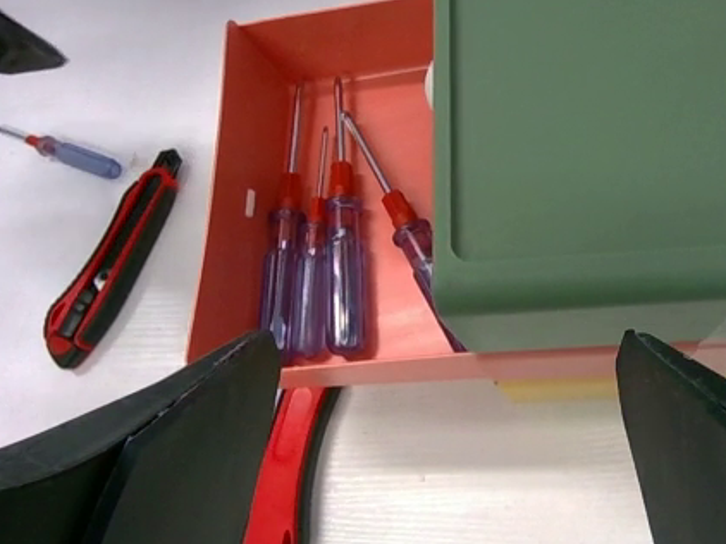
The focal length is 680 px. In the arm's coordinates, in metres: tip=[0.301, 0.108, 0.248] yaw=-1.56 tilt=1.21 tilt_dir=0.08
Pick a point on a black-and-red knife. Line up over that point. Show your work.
Black-and-red knife: at (83, 314)
Spot straight below the gripper: (525, 439)
Error right in the picture ≈ -0.280 m
Error up in the picture ≈ 0.080 m
Picture right, in the arm's axes = (cos(yaw), sin(yaw)) = (cos(-1.56), sin(-1.56)) = (0.011, -1.000)
Picture up, in the arm's axes = (-sin(yaw), cos(yaw)) = (1.000, 0.011)
Move = error right × picture right + error up × picture up = -0.280 × (0.011, -1.000) + 0.080 × (1.000, 0.011) = (0.077, 0.281) m
Goal = tip + move = (0.301, 0.108) + (0.077, 0.281) = (0.378, 0.389) m
Distance to move = √(0.077² + 0.281²) = 0.291 m
Lined up before moving (within 0.02 m)? 0.291 ≥ 0.02, so no
